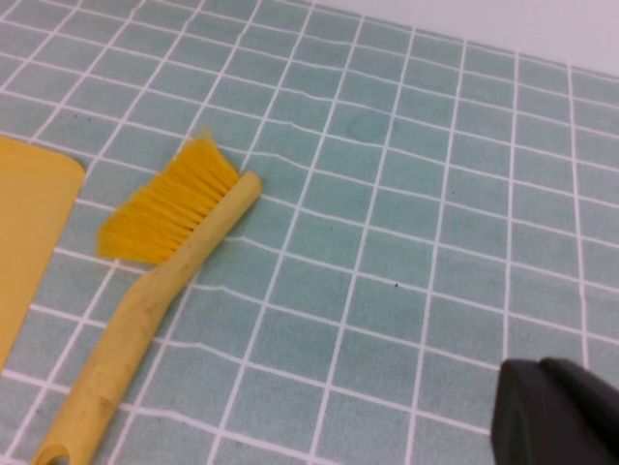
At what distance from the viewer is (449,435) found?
318 millimetres

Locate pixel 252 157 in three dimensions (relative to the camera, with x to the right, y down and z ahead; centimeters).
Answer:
(-4.0, -6.4, 42.8)

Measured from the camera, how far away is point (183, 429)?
11.78 inches

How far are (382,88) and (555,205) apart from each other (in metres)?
0.17

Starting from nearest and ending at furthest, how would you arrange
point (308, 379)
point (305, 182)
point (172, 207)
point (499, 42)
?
point (308, 379) → point (172, 207) → point (305, 182) → point (499, 42)

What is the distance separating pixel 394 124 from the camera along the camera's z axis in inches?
18.50

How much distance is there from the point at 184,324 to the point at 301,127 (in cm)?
19.2

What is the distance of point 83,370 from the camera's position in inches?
11.71

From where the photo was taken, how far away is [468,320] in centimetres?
36.5

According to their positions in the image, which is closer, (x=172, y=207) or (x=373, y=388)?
(x=373, y=388)

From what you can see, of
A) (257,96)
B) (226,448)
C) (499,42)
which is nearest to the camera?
(226,448)

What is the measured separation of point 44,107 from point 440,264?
305mm

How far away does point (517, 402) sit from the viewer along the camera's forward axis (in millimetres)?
102

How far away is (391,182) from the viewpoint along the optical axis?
1.409ft

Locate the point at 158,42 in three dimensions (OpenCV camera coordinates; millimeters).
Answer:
(-125, -170, 496)

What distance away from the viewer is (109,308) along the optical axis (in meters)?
0.34

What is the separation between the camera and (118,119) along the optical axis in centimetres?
43.5

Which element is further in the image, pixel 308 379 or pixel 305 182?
pixel 305 182

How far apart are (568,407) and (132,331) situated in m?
0.26

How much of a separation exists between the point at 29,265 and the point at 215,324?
0.381 feet

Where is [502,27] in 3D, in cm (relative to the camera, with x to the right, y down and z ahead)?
(17.8, -19.8, 53.9)

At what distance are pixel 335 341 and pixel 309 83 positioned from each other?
0.785 ft
